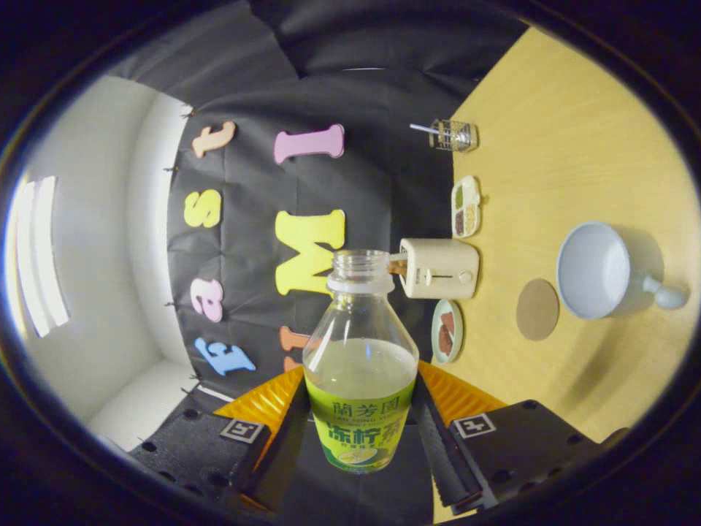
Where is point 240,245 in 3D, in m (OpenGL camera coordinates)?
(-0.441, 0.080, -0.871)

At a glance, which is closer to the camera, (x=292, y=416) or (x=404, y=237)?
(x=292, y=416)

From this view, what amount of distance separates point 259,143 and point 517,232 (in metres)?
0.93

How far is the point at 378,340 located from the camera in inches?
3.94

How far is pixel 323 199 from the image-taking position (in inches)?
30.46

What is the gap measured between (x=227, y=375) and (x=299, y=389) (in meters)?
1.31

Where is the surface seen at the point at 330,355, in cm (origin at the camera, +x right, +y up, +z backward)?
(-0.9, -4.8, -9.9)

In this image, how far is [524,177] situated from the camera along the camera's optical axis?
31.3cm

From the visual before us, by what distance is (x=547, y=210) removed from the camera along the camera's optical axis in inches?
10.29

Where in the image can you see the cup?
(594, 270)

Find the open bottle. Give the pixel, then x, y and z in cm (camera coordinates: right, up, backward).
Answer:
[360, 365], at (0.4, -5.1, -9.4)

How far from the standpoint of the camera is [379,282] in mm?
107

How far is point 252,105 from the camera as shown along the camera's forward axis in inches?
29.24

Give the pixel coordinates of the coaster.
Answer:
(537,309)

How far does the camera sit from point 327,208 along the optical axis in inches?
30.63

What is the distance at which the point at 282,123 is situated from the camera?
0.74 metres

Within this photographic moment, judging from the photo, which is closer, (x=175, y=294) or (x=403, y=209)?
(x=403, y=209)

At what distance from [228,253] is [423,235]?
0.76 metres

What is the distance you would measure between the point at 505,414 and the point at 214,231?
3.533 ft

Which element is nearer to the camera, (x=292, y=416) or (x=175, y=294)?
(x=292, y=416)
